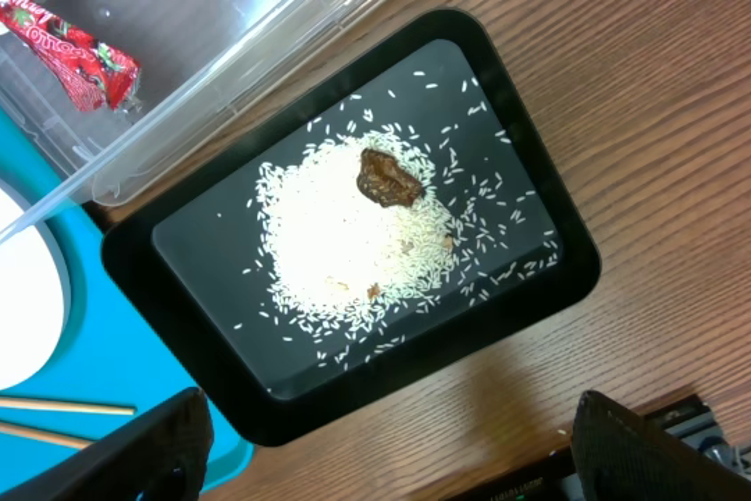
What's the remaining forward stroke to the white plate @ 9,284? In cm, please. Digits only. 22
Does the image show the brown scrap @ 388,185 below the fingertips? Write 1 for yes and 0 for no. 0
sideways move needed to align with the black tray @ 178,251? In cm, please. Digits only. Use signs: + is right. -15
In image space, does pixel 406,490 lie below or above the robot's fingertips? below
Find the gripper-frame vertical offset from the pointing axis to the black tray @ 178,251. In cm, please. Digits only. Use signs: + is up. -6
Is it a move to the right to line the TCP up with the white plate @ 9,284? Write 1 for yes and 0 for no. 0
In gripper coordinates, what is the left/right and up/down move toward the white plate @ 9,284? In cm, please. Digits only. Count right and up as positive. -29, -9
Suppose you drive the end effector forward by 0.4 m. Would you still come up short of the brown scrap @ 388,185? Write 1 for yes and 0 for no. 0
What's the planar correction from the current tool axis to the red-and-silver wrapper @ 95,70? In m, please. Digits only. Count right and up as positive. -0.16, 0.06
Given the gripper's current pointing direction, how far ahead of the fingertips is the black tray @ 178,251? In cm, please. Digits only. 22
